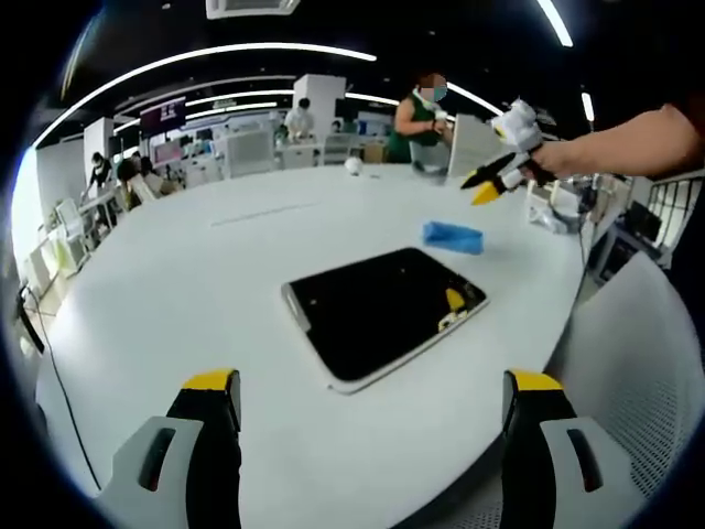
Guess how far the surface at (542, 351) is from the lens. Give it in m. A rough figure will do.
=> 0.21 metres
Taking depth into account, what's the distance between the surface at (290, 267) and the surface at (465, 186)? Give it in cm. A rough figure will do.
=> 33 centimetres
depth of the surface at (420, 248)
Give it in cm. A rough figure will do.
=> 40 centimetres
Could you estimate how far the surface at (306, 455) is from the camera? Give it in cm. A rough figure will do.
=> 13 centimetres
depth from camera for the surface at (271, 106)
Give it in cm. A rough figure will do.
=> 480 centimetres
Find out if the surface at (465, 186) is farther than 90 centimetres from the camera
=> No
